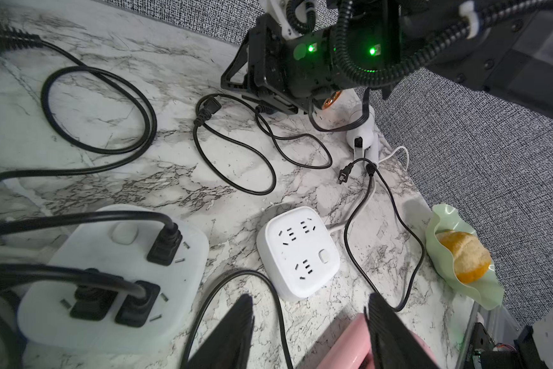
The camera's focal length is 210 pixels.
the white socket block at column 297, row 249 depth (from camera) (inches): 10
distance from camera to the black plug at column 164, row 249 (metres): 0.17
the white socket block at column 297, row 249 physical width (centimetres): 10
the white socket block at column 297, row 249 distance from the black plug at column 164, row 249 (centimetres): 14
